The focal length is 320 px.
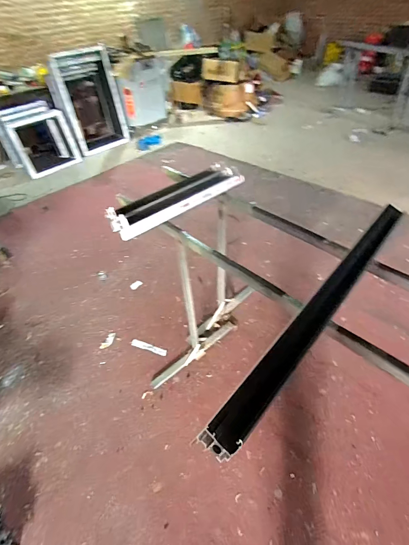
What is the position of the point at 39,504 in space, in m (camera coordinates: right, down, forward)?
(-0.729, 1.022, 1.400)

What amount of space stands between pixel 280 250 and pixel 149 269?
3.614 ft

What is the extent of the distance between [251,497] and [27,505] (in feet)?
3.250

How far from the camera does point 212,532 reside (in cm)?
127.7

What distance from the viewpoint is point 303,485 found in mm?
1396

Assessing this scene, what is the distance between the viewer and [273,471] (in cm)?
143.8

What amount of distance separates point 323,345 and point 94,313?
1.508 meters

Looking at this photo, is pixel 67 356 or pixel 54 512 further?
pixel 67 356

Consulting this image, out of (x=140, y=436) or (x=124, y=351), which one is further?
(x=124, y=351)

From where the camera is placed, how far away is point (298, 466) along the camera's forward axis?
1455 mm

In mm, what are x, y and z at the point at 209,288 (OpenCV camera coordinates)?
(37, 120, 2423)

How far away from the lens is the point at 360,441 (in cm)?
155.2

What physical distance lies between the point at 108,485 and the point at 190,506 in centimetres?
39.8

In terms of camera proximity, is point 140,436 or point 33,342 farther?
point 33,342

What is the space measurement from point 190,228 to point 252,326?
3.892ft

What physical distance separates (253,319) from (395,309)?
0.950 m

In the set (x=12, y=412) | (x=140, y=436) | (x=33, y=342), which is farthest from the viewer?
(x=33, y=342)

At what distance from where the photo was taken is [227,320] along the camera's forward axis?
209.6 cm

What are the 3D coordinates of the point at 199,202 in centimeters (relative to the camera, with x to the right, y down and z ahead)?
(-2.4, -31.6, 142.4)

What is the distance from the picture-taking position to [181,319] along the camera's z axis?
2100 mm

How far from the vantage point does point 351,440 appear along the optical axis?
1.556 meters

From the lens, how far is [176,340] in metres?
2.014

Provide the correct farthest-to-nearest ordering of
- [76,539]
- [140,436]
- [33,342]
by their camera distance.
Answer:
[33,342], [140,436], [76,539]
